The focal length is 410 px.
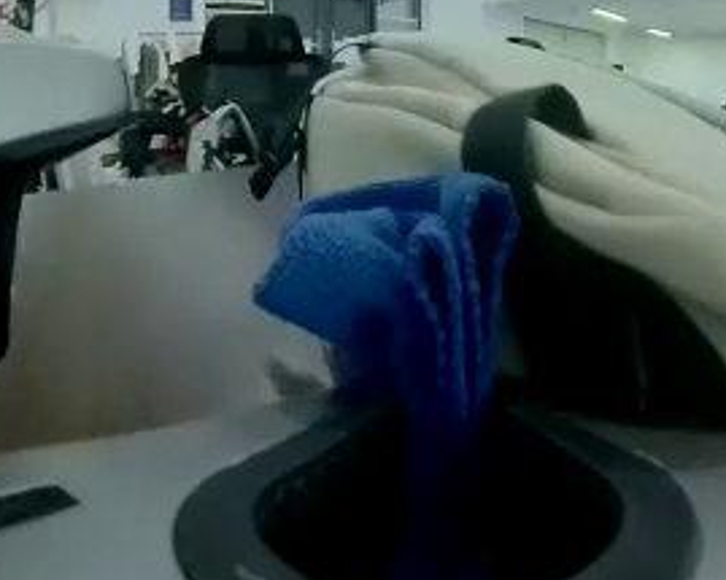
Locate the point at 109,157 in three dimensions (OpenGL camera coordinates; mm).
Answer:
(-3085, 1392, -4470)

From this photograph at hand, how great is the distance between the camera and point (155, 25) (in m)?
4.11

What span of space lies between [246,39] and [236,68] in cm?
11.6

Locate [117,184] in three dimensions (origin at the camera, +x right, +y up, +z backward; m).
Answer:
(-0.377, 0.139, -0.580)

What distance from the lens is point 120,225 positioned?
1.431 feet

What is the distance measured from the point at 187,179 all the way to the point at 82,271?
304 millimetres

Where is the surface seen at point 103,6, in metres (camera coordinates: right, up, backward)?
(-3.243, 3.032, -3.778)

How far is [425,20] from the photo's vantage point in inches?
210.58

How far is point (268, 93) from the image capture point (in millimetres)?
1248

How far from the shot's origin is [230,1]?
4526mm

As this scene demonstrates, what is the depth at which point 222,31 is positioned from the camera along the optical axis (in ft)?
3.87

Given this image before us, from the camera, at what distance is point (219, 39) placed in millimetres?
1186

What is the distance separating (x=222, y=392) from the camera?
220mm

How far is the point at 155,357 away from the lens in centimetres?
24.4

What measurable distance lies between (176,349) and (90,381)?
0.173 feet
